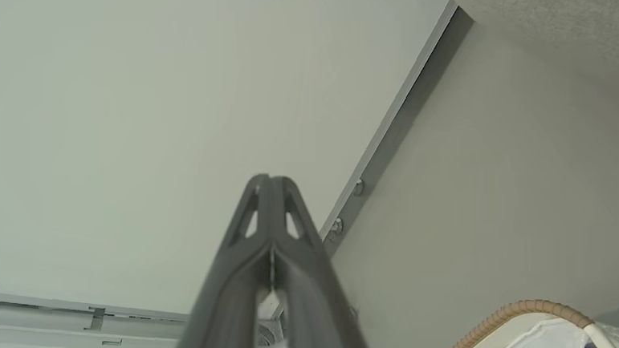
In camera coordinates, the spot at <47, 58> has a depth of 517 millimetres.
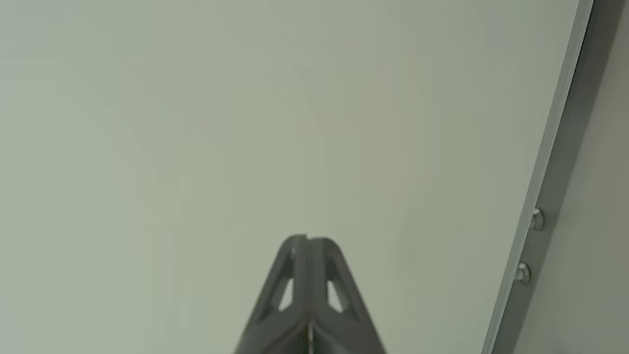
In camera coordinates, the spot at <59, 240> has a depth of 669 millimetres.
